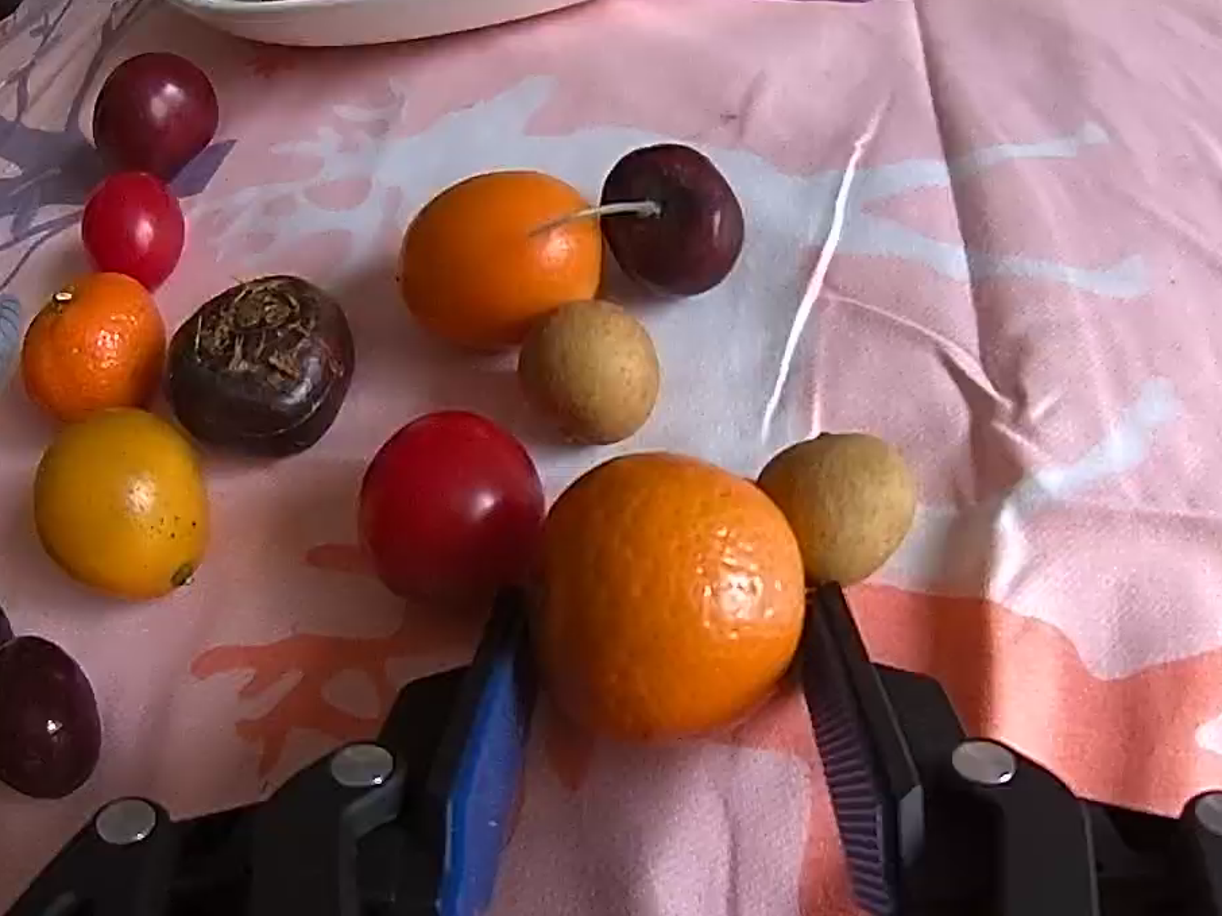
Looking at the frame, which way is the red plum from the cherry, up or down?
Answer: Down
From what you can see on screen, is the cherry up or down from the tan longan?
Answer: Up
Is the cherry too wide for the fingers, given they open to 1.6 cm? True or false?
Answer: True
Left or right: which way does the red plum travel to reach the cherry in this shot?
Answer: Right
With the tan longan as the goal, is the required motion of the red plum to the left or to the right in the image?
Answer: Right
